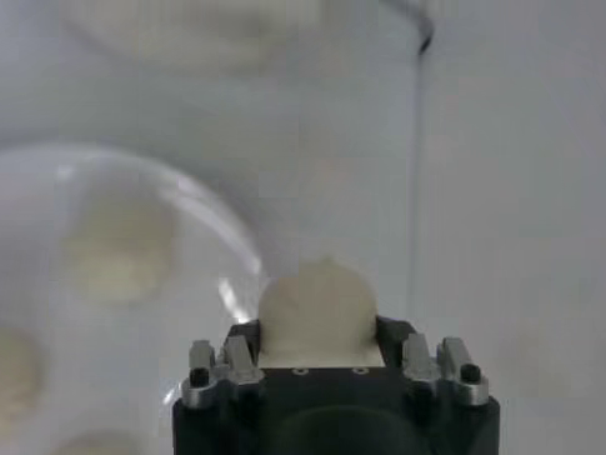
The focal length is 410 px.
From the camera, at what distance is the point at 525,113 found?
58.1 centimetres

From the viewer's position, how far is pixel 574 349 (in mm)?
612

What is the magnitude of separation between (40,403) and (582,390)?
2.317ft

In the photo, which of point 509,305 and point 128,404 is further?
point 509,305

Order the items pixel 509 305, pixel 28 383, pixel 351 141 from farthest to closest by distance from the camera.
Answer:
pixel 509 305
pixel 351 141
pixel 28 383

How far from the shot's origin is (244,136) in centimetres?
40.2

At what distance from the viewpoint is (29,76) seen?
0.318 meters

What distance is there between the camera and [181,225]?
1.161 feet

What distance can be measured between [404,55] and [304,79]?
0.151 meters

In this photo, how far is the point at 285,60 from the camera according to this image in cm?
42.8

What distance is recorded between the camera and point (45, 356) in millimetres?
309

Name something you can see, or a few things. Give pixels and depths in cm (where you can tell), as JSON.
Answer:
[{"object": "bun", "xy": [317, 310]}, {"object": "plate", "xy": [210, 234], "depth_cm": 36.2}]

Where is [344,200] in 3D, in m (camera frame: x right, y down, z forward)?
(0.045, -0.029, 0.454)

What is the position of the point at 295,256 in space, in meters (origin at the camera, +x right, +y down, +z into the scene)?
(-0.008, 0.030, 0.422)

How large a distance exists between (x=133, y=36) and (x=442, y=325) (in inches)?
17.53

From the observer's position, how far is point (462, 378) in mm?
149

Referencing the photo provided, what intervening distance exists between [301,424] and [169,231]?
25.5 cm

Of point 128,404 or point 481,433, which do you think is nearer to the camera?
point 481,433
